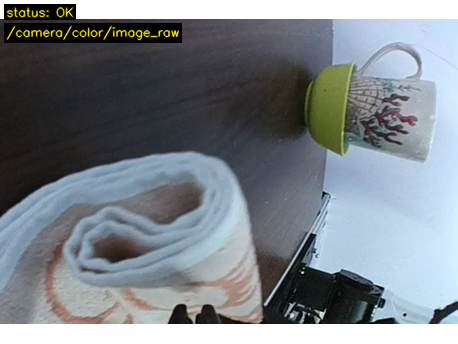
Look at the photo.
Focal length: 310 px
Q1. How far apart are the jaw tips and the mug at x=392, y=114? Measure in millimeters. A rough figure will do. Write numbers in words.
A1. Two hundred eighty-seven millimetres.

